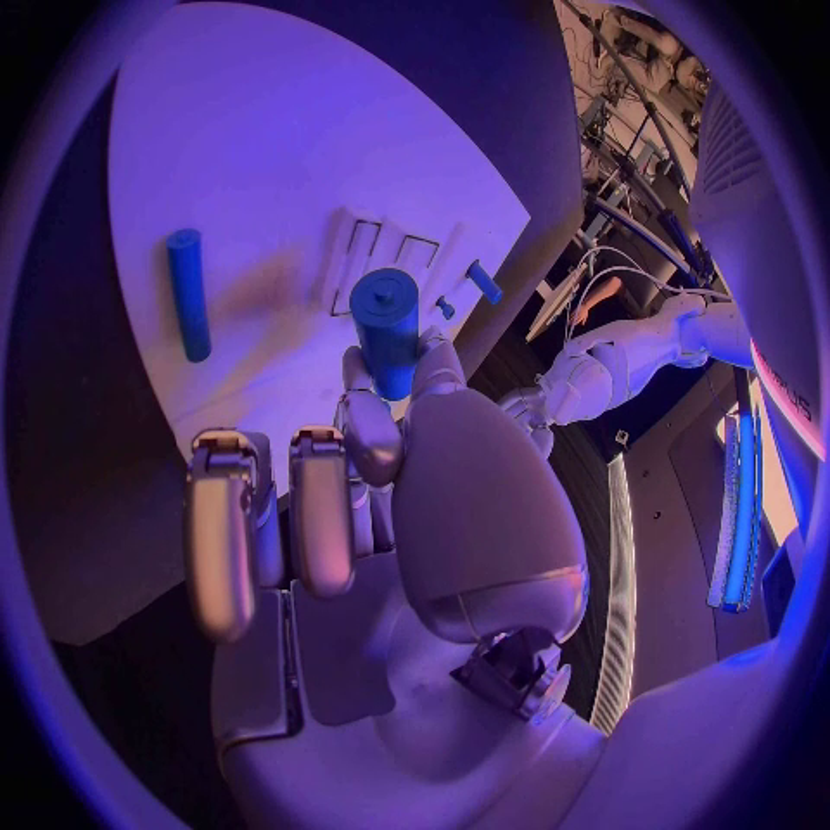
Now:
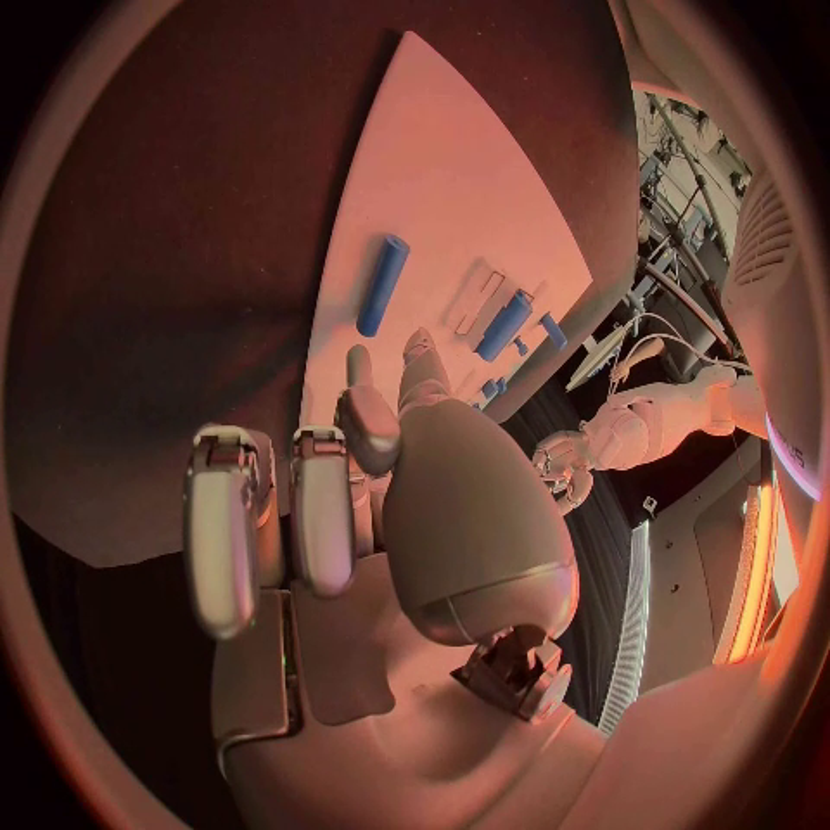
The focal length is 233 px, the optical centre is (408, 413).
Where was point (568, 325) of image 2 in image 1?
[508, 273]
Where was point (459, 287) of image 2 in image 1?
[322, 256]
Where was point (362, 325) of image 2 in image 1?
[188, 350]
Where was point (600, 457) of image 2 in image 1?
[559, 412]
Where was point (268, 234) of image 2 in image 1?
[69, 299]
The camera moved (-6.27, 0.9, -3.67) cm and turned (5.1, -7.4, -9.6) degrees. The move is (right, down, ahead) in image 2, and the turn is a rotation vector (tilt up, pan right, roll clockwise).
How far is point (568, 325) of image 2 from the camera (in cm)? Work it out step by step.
In image 1: (508, 273)
Lens distortion: too large to triangulate
Depth by eye ≈ 39.5 cm
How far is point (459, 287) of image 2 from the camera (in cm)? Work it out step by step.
In image 1: (322, 256)
Lens distortion: too large to triangulate
Depth by eye ≈ 17.1 cm
